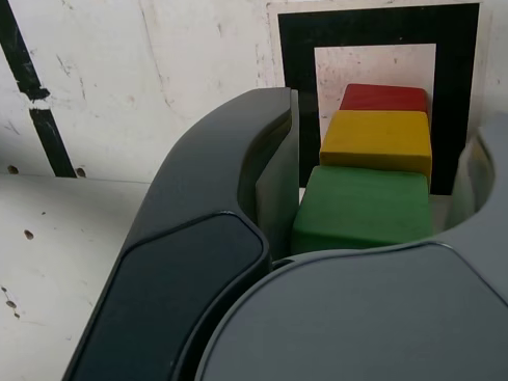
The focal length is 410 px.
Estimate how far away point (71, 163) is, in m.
0.30
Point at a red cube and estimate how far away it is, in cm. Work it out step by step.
Pixel: (362, 97)
Opposite edges: (344, 96), (426, 100)
Span in pixels = √((426 - 344)² + (100 - 96)²) = 82 px
Actual span ≈ 3.9 cm
Distance = focal length · actual span / span in pixels = 410 · 3.9 / 82 = 19.5 cm
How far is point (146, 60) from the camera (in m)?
0.24
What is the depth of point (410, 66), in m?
0.21
